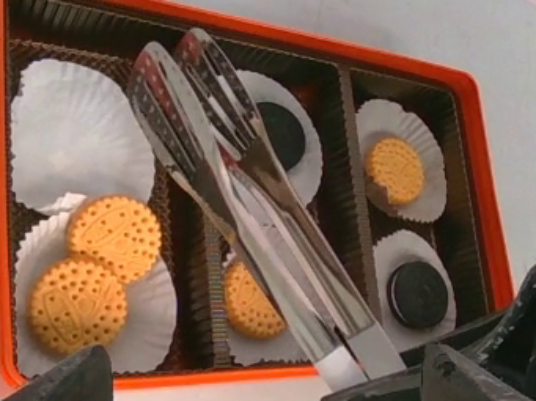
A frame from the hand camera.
If the arms must not cross, with one working from the image's left and the other from its right, which object goes to the left arm, the dark cookie at pixel x=418, y=293 or the golden cookie at pixel x=113, y=233?
the golden cookie

Which direction, left or right as seen by the camera, moves the golden cookie at pixel x=113, y=233 horizontally farther from the dark cookie at pixel x=418, y=293?
left

